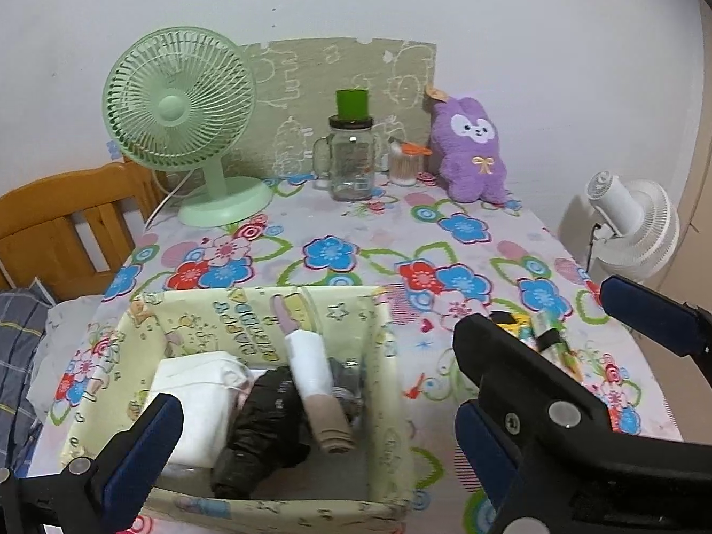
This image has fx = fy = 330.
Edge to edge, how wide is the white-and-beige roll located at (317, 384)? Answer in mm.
22
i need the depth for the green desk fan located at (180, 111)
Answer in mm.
336
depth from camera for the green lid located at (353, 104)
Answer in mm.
435
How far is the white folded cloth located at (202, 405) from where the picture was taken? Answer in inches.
8.1
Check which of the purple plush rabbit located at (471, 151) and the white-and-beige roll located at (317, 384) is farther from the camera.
purple plush rabbit
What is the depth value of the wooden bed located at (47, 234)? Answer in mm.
630
